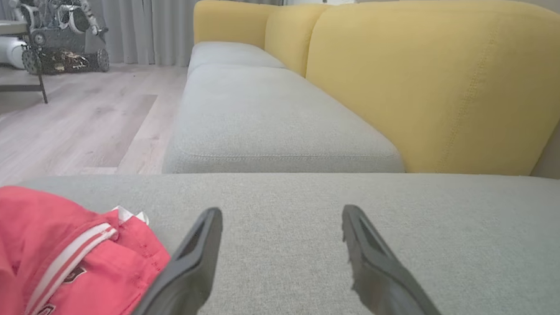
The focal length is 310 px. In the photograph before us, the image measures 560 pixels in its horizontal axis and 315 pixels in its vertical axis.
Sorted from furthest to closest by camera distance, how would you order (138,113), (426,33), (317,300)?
(138,113), (426,33), (317,300)

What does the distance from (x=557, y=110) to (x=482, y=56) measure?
252 mm

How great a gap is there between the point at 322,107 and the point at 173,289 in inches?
34.64

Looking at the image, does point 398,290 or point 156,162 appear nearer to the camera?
point 398,290

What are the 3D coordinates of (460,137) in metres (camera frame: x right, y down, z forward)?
(0.396, -0.043, 0.667)

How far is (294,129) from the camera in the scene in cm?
72.4

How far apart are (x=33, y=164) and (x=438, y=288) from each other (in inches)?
57.11

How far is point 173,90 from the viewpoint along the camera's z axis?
8.081ft

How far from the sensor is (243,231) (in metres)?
0.325

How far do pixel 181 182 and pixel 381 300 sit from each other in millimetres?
394

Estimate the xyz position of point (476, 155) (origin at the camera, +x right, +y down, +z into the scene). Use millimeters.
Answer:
(445, -5, 683)

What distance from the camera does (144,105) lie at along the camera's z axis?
6.587ft

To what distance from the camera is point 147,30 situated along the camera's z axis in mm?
3317

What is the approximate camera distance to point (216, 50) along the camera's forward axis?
6.665 ft

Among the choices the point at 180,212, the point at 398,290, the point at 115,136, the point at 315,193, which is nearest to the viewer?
the point at 398,290

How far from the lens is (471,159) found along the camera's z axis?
0.685 m

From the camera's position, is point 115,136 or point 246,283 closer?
point 246,283

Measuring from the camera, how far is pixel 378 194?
427mm

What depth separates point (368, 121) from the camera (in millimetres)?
978

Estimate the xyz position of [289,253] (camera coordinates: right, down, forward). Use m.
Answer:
(0.009, 0.096, 0.297)

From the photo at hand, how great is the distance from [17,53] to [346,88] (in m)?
2.944

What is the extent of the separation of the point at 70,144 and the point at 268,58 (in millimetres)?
1222

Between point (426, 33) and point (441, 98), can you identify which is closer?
point (441, 98)
